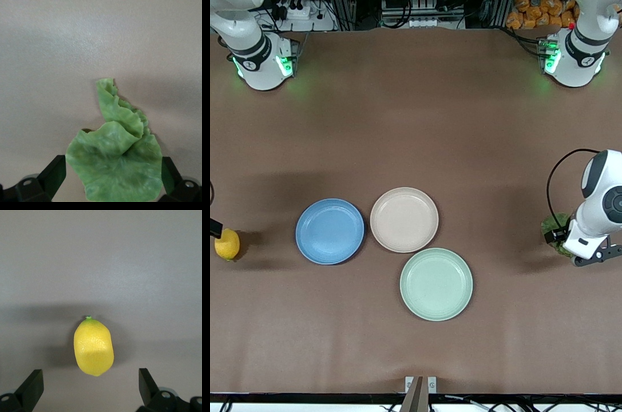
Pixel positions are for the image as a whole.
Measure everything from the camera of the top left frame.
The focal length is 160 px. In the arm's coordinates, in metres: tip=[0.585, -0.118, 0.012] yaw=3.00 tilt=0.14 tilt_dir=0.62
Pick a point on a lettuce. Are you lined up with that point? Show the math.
Lettuce: pixel (114, 160)
Going straight down, the gripper lands at: (115, 159)
Offset right in the image ≈ -0.002 m
Offset up in the image ≈ -0.001 m
Image right, in the arm's axes = (cos(yaw), sin(yaw)) = (cos(3.00), sin(3.00)) = (-0.990, 0.141)
Image up, in the arm's axes = (-sin(yaw), cos(yaw)) = (-0.141, -0.990)
Move = offset right × image right + offset up × image up = -0.002 × (-0.990, 0.141) + (-0.001) × (-0.141, -0.990) = (0.002, 0.001) m
Target = tip + move = (0.585, -0.118) + (0.002, 0.001) = (0.587, -0.117) m
Distance to move = √(0.002² + 0.001²) = 0.002 m
Lined up (within 0.02 m)? 0.002 < 0.02, so yes
